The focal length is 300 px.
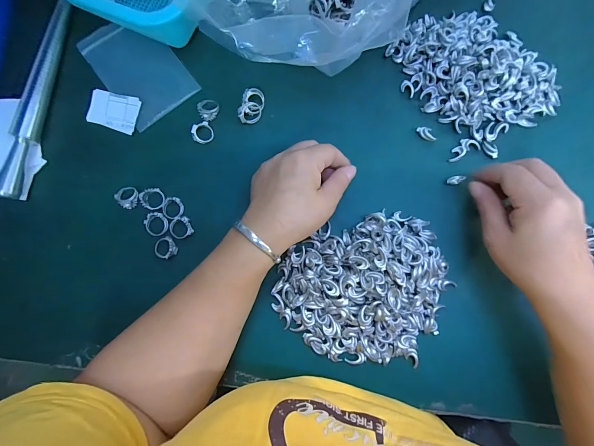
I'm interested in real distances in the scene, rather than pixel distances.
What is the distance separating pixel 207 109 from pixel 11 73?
0.227 m

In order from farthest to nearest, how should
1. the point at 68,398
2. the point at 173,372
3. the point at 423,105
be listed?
1. the point at 423,105
2. the point at 173,372
3. the point at 68,398

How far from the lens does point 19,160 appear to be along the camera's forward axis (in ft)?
0.992

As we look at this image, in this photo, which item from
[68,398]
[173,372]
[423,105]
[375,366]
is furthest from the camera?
[423,105]

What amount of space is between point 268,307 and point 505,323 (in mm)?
238

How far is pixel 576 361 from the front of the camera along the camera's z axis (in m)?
0.226

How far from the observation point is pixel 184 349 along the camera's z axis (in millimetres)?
229

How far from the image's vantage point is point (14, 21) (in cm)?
32.9

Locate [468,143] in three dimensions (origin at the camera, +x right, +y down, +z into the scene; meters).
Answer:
(0.178, -0.083, 0.313)

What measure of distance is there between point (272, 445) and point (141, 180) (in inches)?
10.50

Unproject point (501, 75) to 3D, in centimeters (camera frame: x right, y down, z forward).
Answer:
(20.2, -14.6, 29.8)

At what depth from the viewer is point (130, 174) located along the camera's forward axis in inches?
12.28

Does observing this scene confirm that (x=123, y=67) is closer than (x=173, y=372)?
No

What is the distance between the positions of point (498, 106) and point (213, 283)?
1.077 ft

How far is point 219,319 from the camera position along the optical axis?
239 mm

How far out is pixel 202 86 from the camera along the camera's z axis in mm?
323

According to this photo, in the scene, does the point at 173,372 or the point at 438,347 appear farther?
the point at 438,347

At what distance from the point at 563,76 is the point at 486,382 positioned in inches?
12.78

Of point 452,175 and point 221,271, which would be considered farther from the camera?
point 452,175

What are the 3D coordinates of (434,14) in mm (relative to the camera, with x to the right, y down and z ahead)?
(151, -230, 332)

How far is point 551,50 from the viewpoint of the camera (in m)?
0.326

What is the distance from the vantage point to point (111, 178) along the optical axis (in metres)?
0.310

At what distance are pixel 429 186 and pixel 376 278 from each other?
116mm
